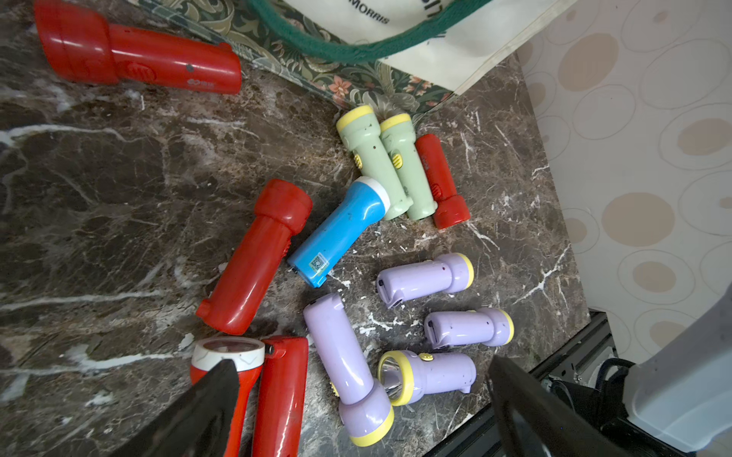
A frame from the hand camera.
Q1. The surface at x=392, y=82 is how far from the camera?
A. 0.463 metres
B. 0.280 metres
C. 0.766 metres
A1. B.

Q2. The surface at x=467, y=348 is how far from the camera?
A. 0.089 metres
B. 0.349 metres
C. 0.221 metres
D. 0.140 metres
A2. B.

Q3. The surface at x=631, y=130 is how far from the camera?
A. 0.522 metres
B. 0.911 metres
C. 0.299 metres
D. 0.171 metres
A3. A.

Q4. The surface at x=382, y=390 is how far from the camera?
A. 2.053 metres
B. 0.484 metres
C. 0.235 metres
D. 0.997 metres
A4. C.

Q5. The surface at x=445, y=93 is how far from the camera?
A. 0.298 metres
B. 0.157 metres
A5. A.

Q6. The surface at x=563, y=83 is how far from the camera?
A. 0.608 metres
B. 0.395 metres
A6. A.

